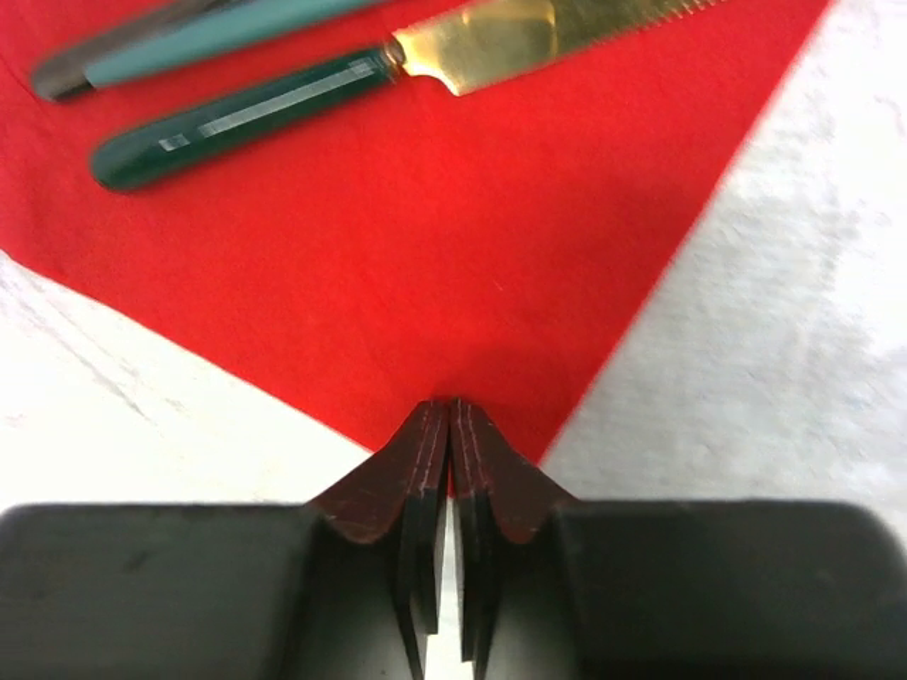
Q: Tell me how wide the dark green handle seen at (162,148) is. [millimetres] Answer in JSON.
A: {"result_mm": 11}
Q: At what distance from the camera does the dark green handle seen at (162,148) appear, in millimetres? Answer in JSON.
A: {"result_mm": 138}
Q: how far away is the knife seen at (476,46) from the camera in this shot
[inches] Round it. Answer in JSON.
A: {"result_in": 5}
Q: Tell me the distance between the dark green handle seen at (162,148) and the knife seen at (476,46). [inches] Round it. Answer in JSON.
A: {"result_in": 3}
